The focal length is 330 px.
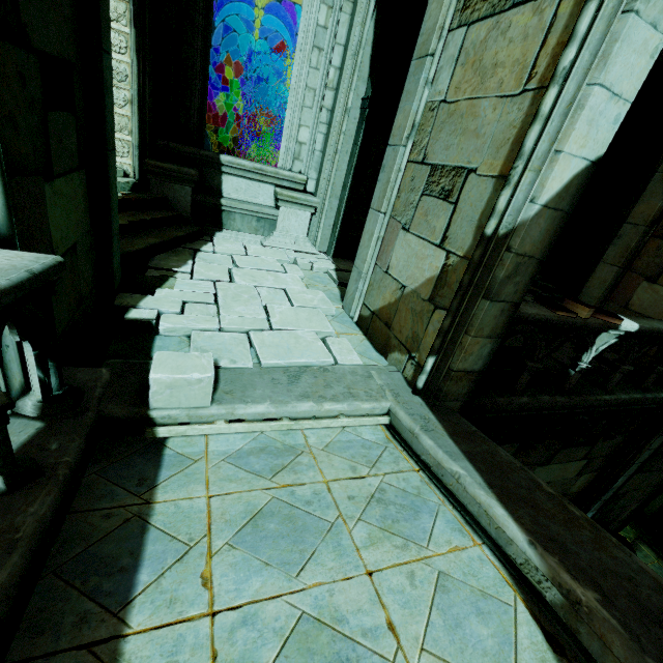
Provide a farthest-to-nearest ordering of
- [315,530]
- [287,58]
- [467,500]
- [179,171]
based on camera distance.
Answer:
[287,58] > [179,171] > [467,500] > [315,530]

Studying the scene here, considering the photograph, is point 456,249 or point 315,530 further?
point 456,249

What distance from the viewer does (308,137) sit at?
7477 mm

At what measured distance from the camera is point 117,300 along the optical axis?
152 inches

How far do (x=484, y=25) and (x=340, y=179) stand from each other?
453 cm

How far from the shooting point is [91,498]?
2.21 meters

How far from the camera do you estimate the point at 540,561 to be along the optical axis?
2004 mm

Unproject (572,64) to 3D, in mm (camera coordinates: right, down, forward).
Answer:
(1797, -1990, 2473)

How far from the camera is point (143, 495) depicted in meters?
2.30

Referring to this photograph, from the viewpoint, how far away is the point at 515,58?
2910 millimetres

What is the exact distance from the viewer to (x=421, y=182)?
159 inches

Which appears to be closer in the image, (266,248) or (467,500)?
(467,500)

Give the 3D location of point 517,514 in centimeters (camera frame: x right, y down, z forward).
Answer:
(130, 128, 232)

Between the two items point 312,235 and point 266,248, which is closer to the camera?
point 266,248

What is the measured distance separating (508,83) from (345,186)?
4.82m

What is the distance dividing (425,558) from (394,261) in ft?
11.0

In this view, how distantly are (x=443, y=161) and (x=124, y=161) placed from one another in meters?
5.81

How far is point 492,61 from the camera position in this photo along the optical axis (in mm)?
3141

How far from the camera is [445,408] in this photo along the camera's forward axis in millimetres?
3717

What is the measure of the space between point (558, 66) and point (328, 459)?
362cm

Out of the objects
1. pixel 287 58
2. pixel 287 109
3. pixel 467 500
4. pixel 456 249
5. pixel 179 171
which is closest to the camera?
pixel 467 500

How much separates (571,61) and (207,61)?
21.6 ft

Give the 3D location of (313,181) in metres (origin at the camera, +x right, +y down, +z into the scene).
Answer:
(-0.43, -3.54, 7.85)
